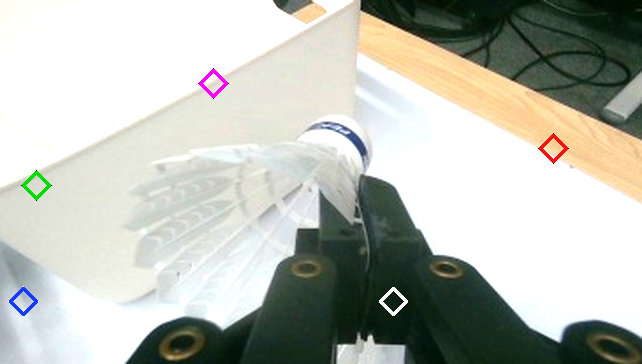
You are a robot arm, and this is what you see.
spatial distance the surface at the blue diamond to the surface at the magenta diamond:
232 mm
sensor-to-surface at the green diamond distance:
159 mm
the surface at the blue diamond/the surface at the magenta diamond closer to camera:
The surface at the magenta diamond
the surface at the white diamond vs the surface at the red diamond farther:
The surface at the red diamond
